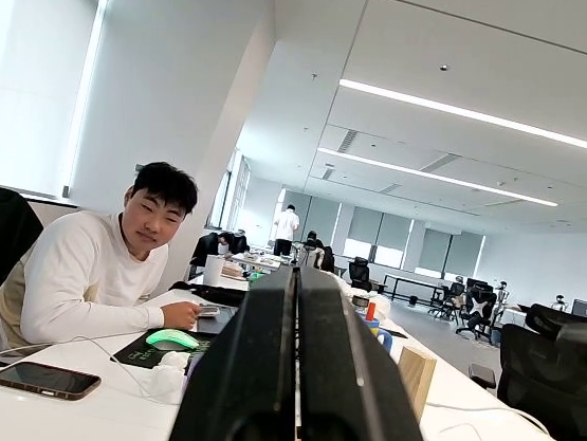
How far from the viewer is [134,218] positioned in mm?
927

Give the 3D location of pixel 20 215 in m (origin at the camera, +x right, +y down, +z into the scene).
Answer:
(-0.933, -0.016, 1.103)

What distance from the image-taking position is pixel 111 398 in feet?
1.68

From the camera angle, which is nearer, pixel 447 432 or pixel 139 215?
pixel 447 432

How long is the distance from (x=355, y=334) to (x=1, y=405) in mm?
612

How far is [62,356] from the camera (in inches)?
24.04

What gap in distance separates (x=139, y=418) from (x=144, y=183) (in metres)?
0.65

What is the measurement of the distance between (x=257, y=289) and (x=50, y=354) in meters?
0.76

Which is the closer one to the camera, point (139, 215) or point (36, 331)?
point (36, 331)

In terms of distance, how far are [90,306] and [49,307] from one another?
7.7cm

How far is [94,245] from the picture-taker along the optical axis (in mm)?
836

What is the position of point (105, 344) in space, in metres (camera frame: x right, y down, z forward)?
(-0.432, 0.284, 0.710)

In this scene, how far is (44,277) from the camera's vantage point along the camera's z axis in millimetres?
726

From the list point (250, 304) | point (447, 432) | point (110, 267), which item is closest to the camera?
point (250, 304)

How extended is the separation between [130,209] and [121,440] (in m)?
0.66

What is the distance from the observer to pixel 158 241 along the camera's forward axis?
961 millimetres

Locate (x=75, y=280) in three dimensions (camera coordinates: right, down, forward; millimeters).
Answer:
(-516, 143, 748)

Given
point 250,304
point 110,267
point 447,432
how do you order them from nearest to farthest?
point 250,304 < point 447,432 < point 110,267

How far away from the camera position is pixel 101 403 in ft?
1.61

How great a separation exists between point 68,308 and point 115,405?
309 mm

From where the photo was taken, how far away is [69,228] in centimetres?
81.7

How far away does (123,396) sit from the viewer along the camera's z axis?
1.726 ft
